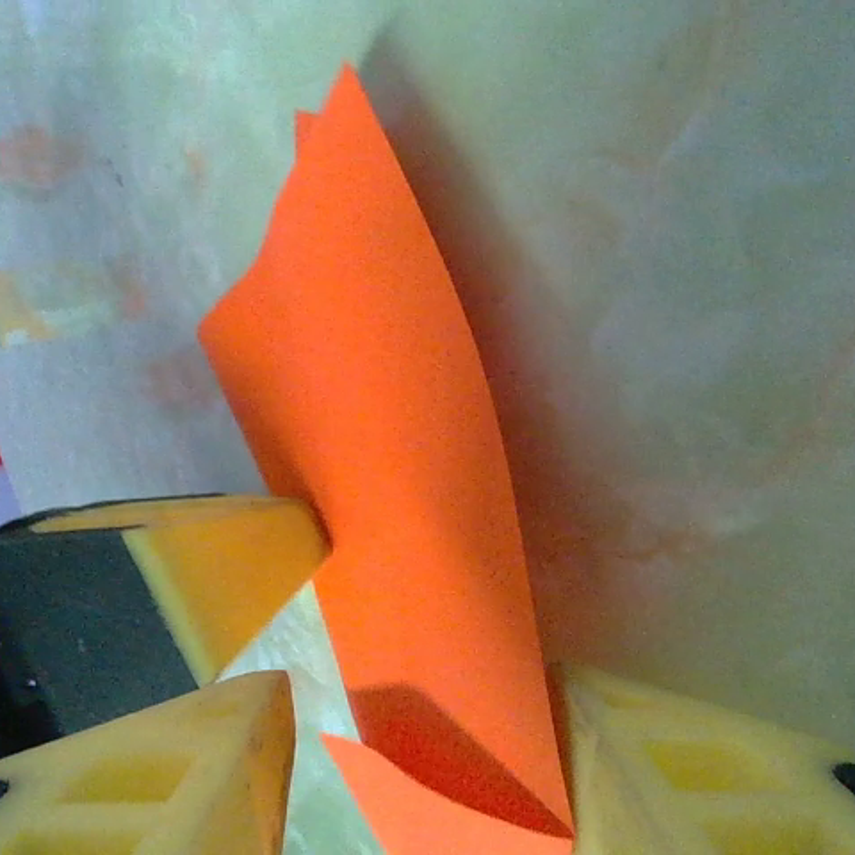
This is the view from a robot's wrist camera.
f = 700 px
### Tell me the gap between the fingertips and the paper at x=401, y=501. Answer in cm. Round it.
4

